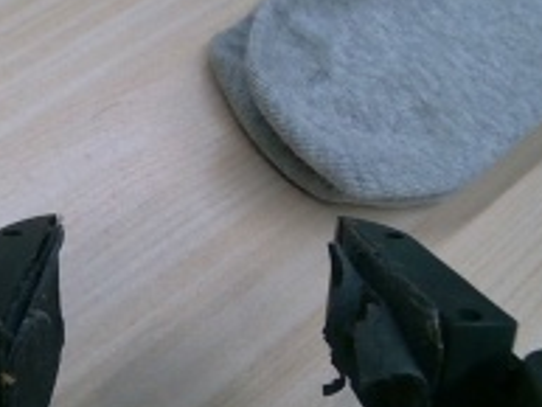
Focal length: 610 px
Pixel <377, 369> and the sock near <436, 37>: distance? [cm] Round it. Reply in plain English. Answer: In the real scene, pixel <377, 369> and the sock near <436, 37> are separated by 13 centimeters, point to point.
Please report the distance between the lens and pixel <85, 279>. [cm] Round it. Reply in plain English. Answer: From where the picture was taken, pixel <85, 279> is about 13 centimeters away.
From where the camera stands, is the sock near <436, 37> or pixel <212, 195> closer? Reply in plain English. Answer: Of the sock near <436, 37> and pixel <212, 195>, the lower depth value goes to pixel <212, 195>.
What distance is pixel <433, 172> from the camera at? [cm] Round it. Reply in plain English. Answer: Along the camera's viewing axis, pixel <433, 172> is 16 centimeters out.
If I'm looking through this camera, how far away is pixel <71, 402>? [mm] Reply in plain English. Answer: The depth of pixel <71, 402> is 115 millimeters.
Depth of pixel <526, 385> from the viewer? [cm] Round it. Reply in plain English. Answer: Pixel <526, 385> lies at roughly 7 centimeters from the camera.
